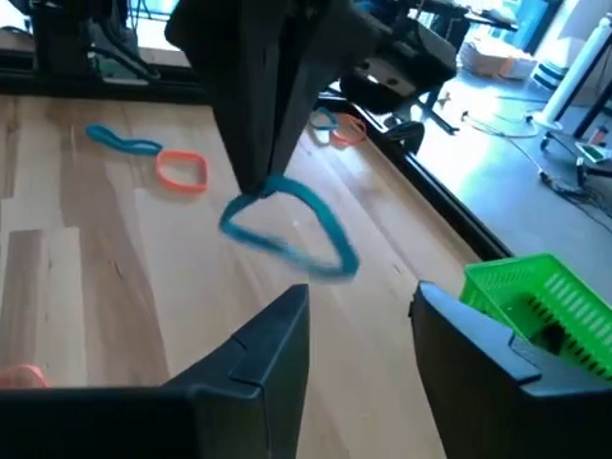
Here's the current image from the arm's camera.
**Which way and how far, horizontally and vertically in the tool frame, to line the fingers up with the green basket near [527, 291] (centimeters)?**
Shift 17.2cm right and 13.1cm down.

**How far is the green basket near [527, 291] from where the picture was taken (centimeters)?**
The depth is 37.8cm.

